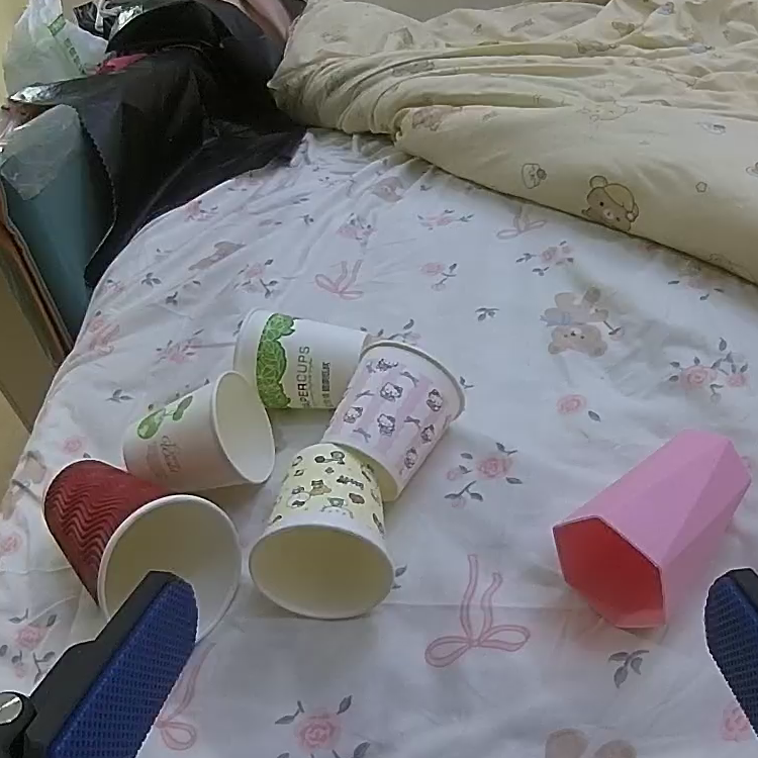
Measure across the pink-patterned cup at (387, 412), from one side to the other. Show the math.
True size: about 6.0 cm
Opposite edges: (349, 383), (434, 447)
Apparent size = sqrt((434 - 349)^2 + (447 - 383)^2) = 106 px
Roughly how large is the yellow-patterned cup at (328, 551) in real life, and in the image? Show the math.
True size: about 8.6 cm
Opposite edges: (300, 614), (368, 464)
Apparent size = sqrt((368 - 300)^2 + (614 - 464)^2) = 165 px
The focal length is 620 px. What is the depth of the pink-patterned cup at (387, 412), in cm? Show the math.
Distance = focal length * true size / apparent size = 620 * 6.0 / 106 = 35.1 cm
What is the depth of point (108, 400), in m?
0.45
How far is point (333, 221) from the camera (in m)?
0.63
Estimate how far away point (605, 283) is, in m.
0.48
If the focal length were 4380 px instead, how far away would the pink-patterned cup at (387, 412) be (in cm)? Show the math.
Distance = focal length * true size / apparent size = 4380 * 6.0 / 106 = 247.9 cm
